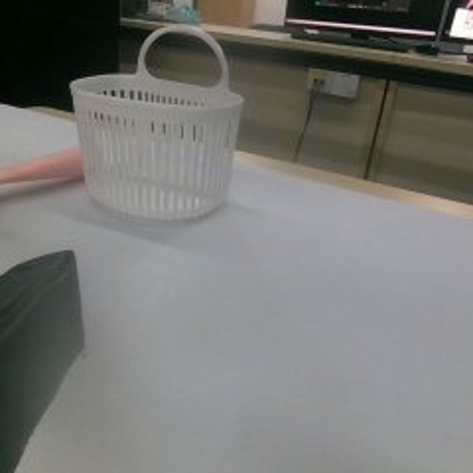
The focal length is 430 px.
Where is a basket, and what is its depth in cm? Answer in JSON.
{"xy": [156, 148], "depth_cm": 30.9}
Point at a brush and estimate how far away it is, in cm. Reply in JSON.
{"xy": [18, 170], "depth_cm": 35.2}
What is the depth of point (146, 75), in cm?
38.1
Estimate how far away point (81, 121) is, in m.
0.328
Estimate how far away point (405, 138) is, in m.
1.448
